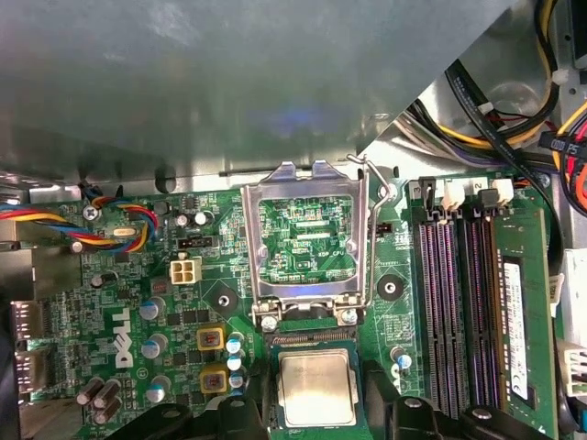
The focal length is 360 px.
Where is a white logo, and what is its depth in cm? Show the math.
Location: (123, 343)
Edges: (120, 314), (124, 368)
Apparent span = sqrt((124 - 120)^2 + (368 - 314)^2) = 54 px
Actual span ≈ 2.4 cm
Distance from the camera = focal length * actual span / apparent span = 360 * 2.4 / 54 = 16.0 cm
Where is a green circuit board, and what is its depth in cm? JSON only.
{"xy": [310, 225], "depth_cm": 16.5}
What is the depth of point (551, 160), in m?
0.159
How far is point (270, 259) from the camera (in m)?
0.164
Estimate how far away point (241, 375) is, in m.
0.159
